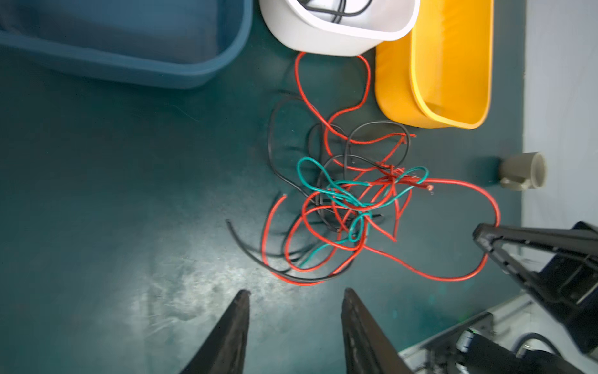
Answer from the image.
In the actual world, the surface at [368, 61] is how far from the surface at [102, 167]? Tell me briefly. Somewhere around 30.5 cm.
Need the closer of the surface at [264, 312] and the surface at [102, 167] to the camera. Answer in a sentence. The surface at [102, 167] sits closer.
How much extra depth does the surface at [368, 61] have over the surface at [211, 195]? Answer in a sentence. It's 8.3 cm deeper.
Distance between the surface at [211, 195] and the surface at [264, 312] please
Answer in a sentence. My estimate is 12.6 cm.
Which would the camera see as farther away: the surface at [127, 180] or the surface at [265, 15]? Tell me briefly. The surface at [265, 15], I'd say.
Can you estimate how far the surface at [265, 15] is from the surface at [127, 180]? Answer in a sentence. It comes to 18.4 cm.
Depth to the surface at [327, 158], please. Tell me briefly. Somewhere near 25.8 cm.
